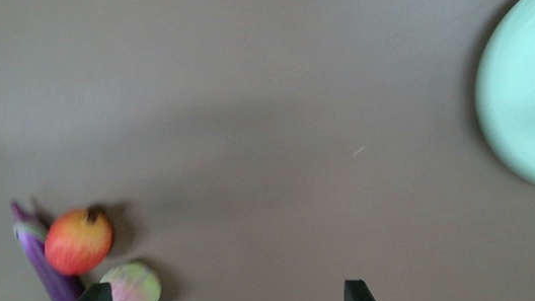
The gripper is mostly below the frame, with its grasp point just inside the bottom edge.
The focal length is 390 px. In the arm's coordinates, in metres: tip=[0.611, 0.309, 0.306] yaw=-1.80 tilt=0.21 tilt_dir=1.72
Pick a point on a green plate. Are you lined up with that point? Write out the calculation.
Green plate: pixel (526, 90)
Where the gripper would land: (294, 147)
Error right in the picture ≈ 0.238 m
Error up in the picture ≈ 0.067 m
Picture right, in the arm's axes = (cos(yaw), sin(yaw)) = (cos(-1.80), sin(-1.80)) = (-0.227, -0.974)
Picture up, in the arm's axes = (-sin(yaw), cos(yaw)) = (0.974, -0.227)
Move = error right * picture right + error up * picture up = 0.238 * (-0.227, -0.974) + 0.067 * (0.974, -0.227) = (0.011, -0.247) m
New position = tip + move = (0.611, 0.309) + (0.011, -0.247) = (0.622, 0.062) m
Length of the move = sqrt(0.011^2 + (-0.247)^2) = 0.247 m
Lined up (within 0.02 m)? 0.247 >= 0.02, so no
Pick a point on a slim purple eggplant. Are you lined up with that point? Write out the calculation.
Slim purple eggplant: pixel (64, 290)
Where the gripper would land: (294, 147)
Error right in the picture ≈ -0.294 m
Error up in the picture ≈ -0.192 m
Picture right, in the arm's axes = (cos(yaw), sin(yaw)) = (cos(-1.80), sin(-1.80)) = (-0.227, -0.974)
Picture up, in the arm's axes = (-sin(yaw), cos(yaw)) = (0.974, -0.227)
Move = error right * picture right + error up * picture up = -0.294 * (-0.227, -0.974) + (-0.192) * (0.974, -0.227) = (-0.120, 0.330) m
New position = tip + move = (0.611, 0.309) + (-0.120, 0.330) = (0.491, 0.639) m
Length of the move = sqrt((-0.120)^2 + 0.330^2) = 0.351 m
Lined up (within 0.02 m)? 0.351 >= 0.02, so no
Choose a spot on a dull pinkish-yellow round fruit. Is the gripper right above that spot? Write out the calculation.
Dull pinkish-yellow round fruit: pixel (80, 235)
Where the gripper would land: (294, 147)
Error right in the picture ≈ -0.244 m
Error up in the picture ≈ -0.100 m
Picture right, in the arm's axes = (cos(yaw), sin(yaw)) = (cos(-1.80), sin(-1.80)) = (-0.227, -0.974)
Picture up, in the arm's axes = (-sin(yaw), cos(yaw)) = (0.974, -0.227)
Move = error right * picture right + error up * picture up = -0.244 * (-0.227, -0.974) + (-0.100) * (0.974, -0.227) = (-0.042, 0.260) m
New position = tip + move = (0.611, 0.309) + (-0.042, 0.260) = (0.569, 0.569) m
Length of the move = sqrt((-0.042)^2 + 0.260^2) = 0.263 m
Lined up (within 0.02 m)? 0.263 >= 0.02, so no
